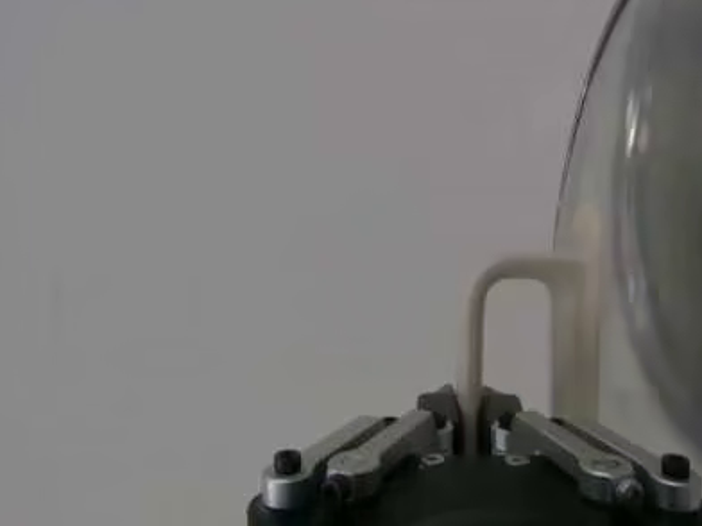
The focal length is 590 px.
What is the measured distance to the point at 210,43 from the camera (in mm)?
522

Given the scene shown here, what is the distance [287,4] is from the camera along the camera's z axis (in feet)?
1.66

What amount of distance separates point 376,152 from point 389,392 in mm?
208

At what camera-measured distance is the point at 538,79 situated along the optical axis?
1.638ft

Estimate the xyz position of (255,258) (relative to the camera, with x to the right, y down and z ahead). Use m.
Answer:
(-0.079, -0.004, 0.517)

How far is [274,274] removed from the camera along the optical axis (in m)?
0.52

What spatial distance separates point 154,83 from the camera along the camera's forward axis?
52.9 centimetres

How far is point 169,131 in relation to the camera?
0.53 meters

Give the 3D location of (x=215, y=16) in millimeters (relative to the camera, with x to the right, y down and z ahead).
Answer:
(-113, -209, 521)

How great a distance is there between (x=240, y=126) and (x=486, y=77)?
0.699ft

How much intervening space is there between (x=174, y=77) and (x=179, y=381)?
0.26m

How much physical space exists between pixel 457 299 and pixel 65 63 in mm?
397

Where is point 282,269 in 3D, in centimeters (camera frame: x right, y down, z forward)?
(-5.7, 0.5, 51.6)

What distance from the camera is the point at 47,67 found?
0.55 metres

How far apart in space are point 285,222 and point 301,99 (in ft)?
0.34

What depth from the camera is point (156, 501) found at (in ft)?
1.77

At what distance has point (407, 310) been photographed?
512 millimetres

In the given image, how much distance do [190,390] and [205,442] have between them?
0.156 feet
